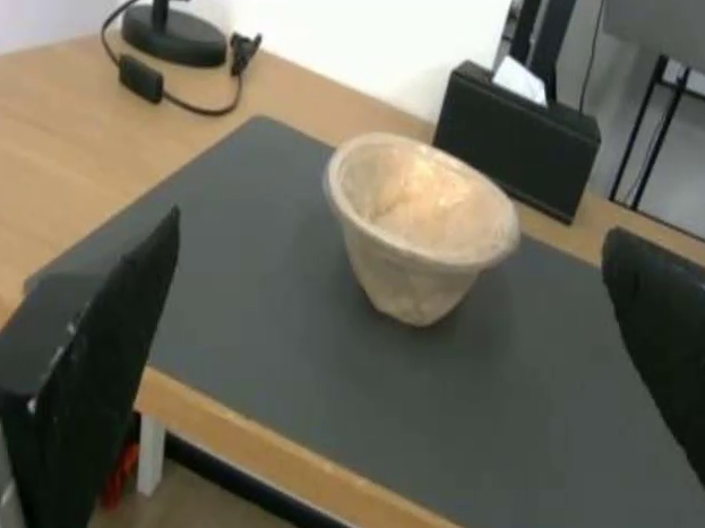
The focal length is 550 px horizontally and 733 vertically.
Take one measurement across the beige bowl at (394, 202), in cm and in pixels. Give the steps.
Physical size ~ 13.7 cm
Opposite edges: (341, 147), (472, 283)
Apparent size = sqrt((472 - 341)**2 + (283 - 147)**2) = 189 px
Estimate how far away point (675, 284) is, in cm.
10.2
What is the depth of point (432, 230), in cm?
49.2
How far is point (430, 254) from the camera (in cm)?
35.5
